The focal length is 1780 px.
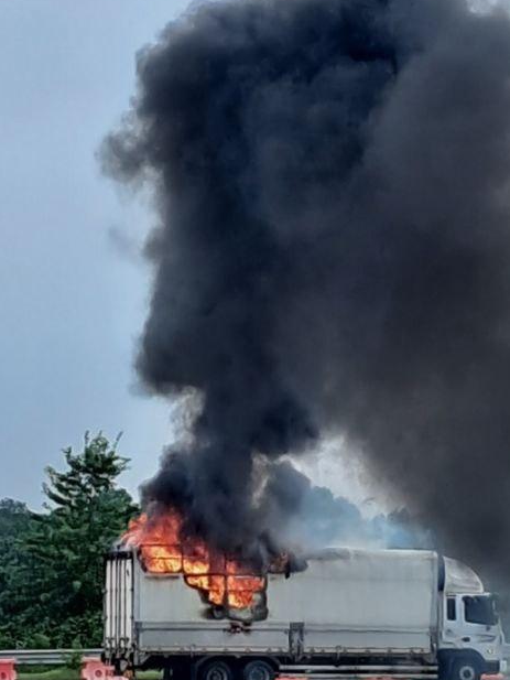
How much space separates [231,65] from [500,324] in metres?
9.26

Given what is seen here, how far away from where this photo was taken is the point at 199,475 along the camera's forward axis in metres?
42.3

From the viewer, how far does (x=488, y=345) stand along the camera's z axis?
42.8 metres

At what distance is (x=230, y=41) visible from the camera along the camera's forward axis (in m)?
44.2

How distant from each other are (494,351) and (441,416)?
2.10 meters

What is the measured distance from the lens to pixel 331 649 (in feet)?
133

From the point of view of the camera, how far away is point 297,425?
42742mm

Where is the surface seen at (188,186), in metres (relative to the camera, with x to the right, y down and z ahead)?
(-1.63, -3.79, 44.04)

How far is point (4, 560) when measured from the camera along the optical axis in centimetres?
6726

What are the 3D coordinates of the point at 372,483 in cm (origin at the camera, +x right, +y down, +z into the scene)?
(291, 354, 4390)

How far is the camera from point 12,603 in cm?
5879

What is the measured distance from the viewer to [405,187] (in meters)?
40.7

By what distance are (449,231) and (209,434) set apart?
7597mm

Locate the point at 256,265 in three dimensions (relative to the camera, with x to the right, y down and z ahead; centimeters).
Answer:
(3, -179, 4243)

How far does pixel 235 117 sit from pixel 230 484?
895 centimetres

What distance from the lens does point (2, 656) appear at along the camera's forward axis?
164ft

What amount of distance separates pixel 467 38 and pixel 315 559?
1250 cm

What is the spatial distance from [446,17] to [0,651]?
21.7 metres
